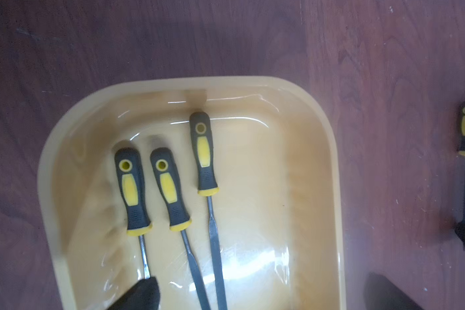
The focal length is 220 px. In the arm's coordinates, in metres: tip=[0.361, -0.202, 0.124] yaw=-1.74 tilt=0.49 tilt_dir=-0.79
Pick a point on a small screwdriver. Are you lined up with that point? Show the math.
Small screwdriver: at (128, 164)
Where the gripper would land: (227, 209)
Error right in the image: about -0.074 m
Error up in the image: about 0.041 m
Image right, in the arm's axes = (cos(yaw), sin(yaw)) = (cos(-1.74), sin(-1.74)) = (-0.168, -0.986)
Image up, in the arm's axes = (-sin(yaw), cos(yaw)) = (0.986, -0.168)
Move = error right * image right + error up * image up = -0.074 * (-0.168, -0.986) + 0.041 * (0.986, -0.168) = (0.053, 0.066) m
New position = tip + move = (0.361, -0.202) + (0.053, 0.066) = (0.414, -0.136) m
Length of the move = sqrt(0.053^2 + 0.066^2) = 0.085 m
Lined up (within 0.02 m)? 0.085 >= 0.02, so no
